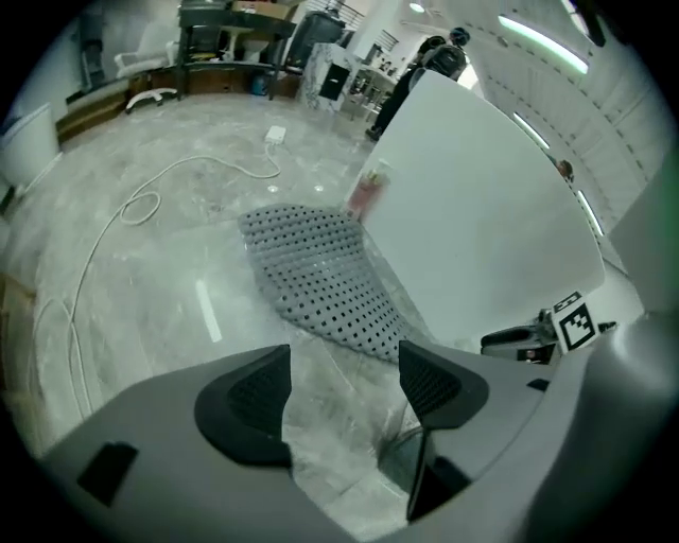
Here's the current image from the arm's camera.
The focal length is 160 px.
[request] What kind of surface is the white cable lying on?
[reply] It is lying on a shiny, light grey floor.
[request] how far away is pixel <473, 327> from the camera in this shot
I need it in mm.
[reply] 423 mm
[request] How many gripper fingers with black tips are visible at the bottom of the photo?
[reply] Two fingers
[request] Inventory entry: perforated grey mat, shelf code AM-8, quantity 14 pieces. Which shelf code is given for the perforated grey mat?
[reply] The shelf code is AM-8.
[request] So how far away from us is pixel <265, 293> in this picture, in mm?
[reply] 363 mm
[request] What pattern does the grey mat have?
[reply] Rows of small round holes
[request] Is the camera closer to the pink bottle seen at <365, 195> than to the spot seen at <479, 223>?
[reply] no
